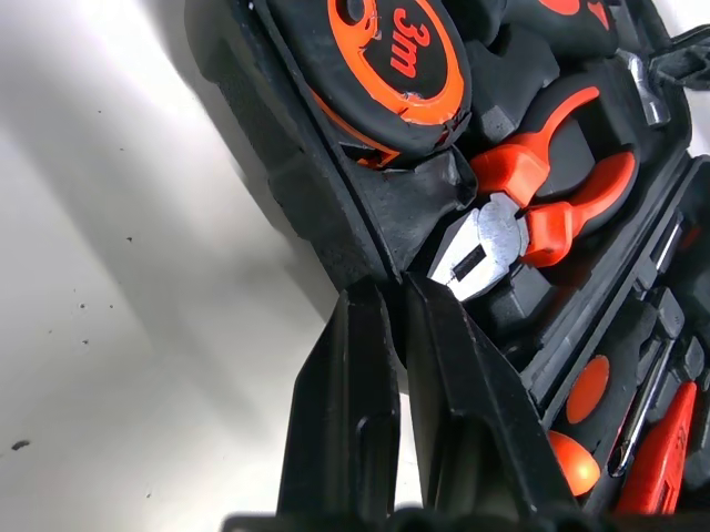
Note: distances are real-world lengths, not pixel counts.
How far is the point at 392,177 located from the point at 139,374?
0.243ft

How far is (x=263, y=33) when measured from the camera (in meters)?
0.089

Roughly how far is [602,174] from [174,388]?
0.532ft

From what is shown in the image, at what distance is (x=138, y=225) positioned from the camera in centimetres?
9.7

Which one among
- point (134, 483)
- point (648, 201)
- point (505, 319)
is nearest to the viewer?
point (134, 483)

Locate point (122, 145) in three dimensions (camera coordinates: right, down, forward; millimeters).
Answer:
(-51, -27, 97)

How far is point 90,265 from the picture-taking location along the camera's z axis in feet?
0.299

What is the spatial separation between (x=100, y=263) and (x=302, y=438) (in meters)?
0.061

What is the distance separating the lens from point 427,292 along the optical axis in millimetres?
90

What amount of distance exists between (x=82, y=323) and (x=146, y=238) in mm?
22

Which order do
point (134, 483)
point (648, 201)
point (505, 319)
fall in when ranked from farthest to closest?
point (648, 201), point (505, 319), point (134, 483)

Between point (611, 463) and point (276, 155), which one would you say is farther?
point (611, 463)

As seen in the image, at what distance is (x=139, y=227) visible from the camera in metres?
0.097

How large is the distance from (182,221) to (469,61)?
0.100 metres

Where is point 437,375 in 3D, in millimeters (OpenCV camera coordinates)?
(13, 16, 67)

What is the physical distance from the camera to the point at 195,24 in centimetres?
9.6

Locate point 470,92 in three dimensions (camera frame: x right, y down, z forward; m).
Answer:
(0.035, -0.052, 0.129)

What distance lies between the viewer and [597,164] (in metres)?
0.171

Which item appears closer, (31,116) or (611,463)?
(31,116)

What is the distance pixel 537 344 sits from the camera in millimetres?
124

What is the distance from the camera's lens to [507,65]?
14.6 cm

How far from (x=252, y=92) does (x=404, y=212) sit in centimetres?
4.6
